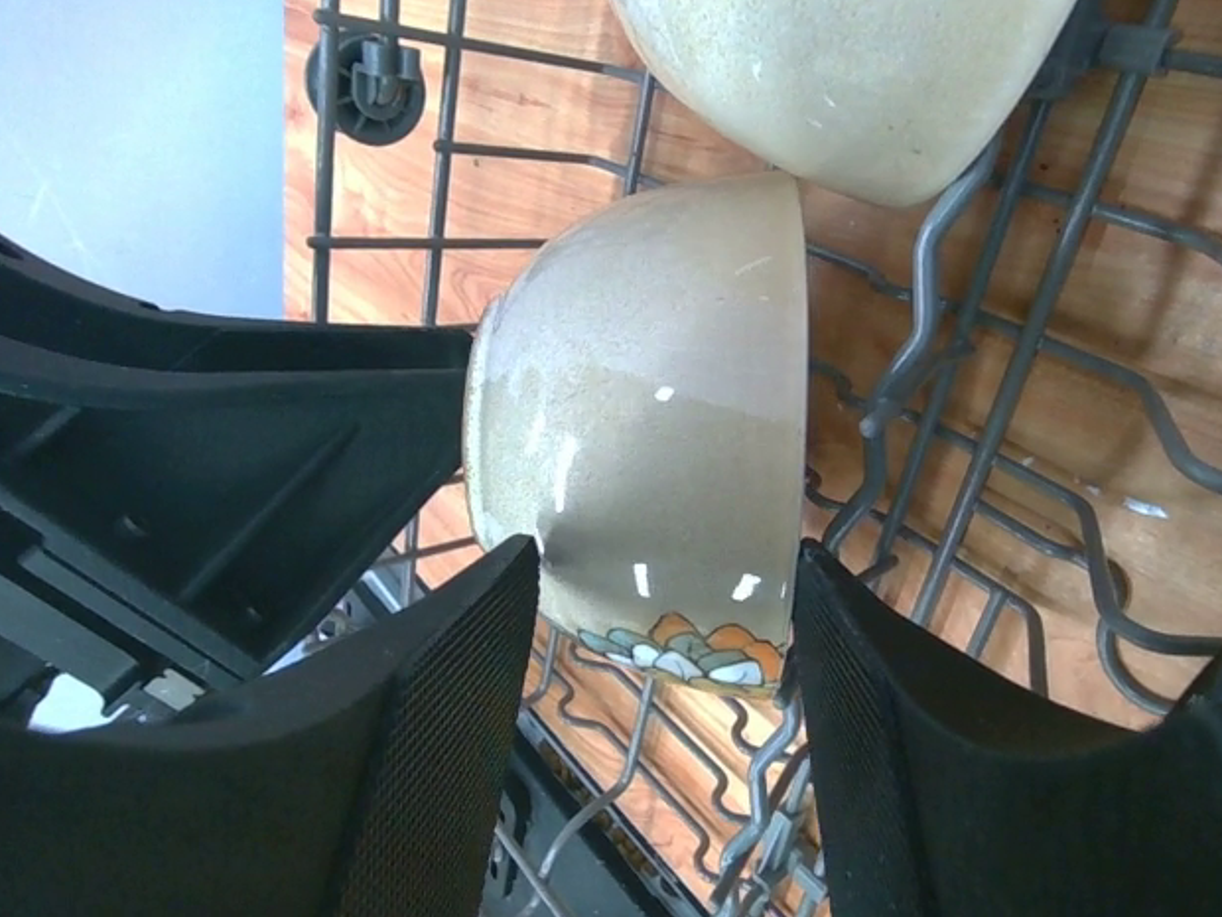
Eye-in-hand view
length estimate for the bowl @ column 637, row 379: 91 mm
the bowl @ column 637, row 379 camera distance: 142 mm
